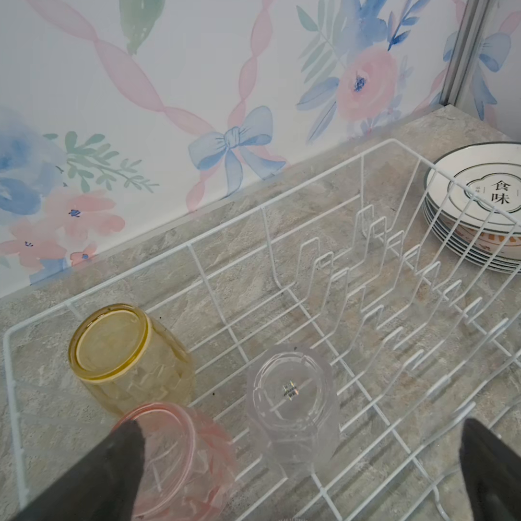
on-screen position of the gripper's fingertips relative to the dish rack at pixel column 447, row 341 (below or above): below
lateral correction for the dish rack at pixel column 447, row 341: right
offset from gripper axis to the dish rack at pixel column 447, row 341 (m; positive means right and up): [0.172, -0.164]
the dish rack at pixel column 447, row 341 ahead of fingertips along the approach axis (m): 0.225
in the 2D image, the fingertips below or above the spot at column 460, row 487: above
